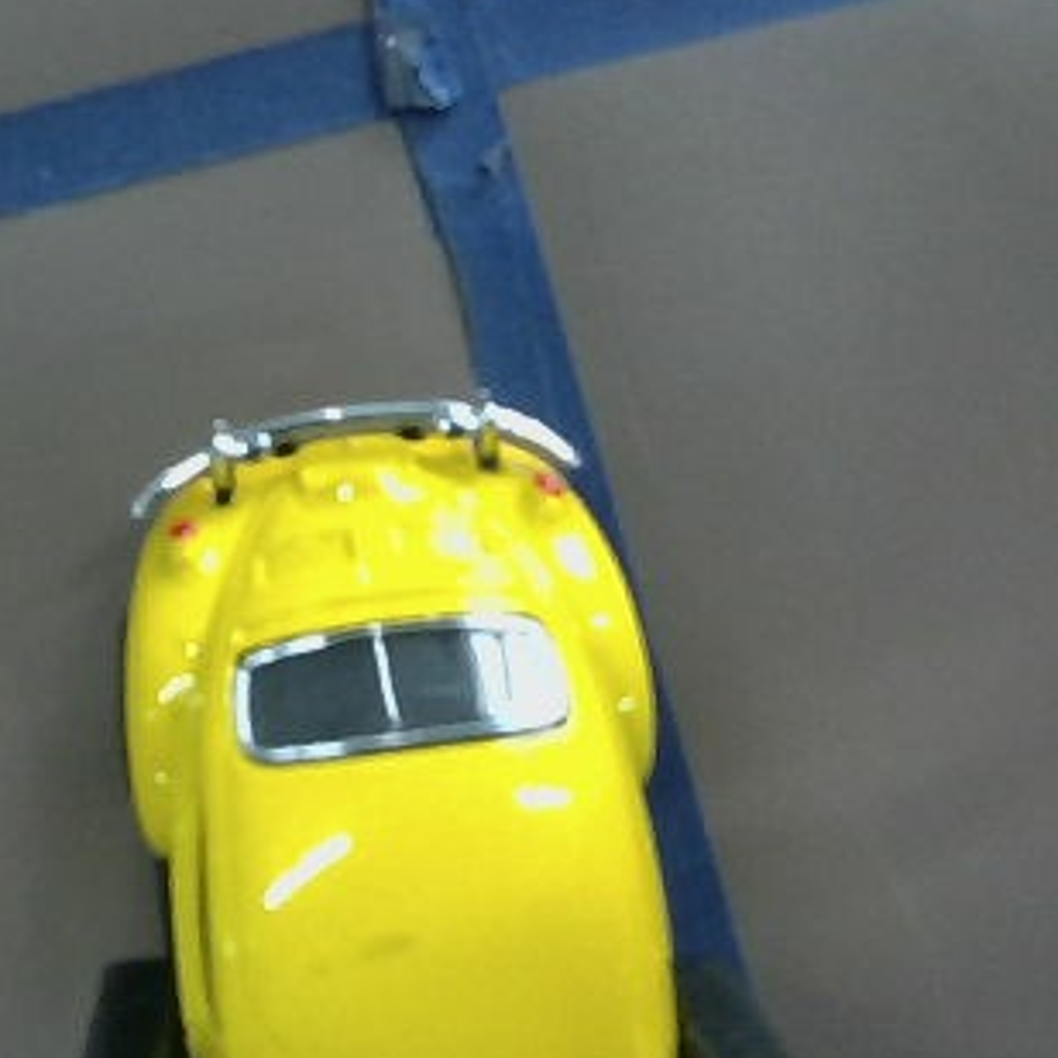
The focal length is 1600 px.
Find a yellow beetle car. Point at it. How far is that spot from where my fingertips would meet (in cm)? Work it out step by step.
Where the fingertips would meet: pixel (416, 1049), depth: about 16.0 cm
Yellow beetle car: pixel (386, 664), depth: about 13.0 cm
Ahead = object depth - fingertip depth = 13.0 - 16.0 = -3.0 cm
Right of the fingertips: about -0.5 cm
Down from the fingertips: about -4.2 cm
Total distance = sqrt(ahead^2 + right^2 + down^2) = sqrt((-3.0)^2 + (-0.5)^2 + (-4.2)^2) = 5.2 cm
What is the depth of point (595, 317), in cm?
16.2
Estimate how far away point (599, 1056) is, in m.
0.123
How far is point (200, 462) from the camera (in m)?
0.158
